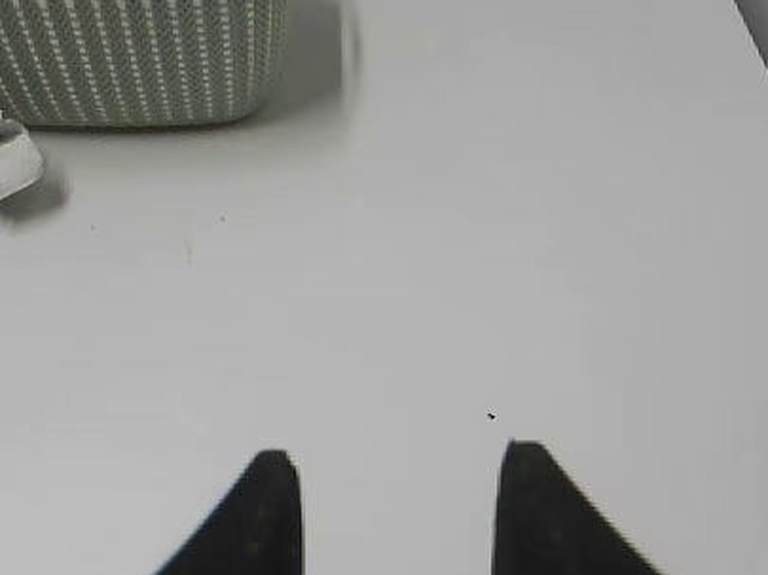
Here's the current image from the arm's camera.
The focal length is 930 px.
Determine whether the basket at pixel (50, 14) is within 20 cm of the end-effector fingertips. Reply YES or NO.
NO

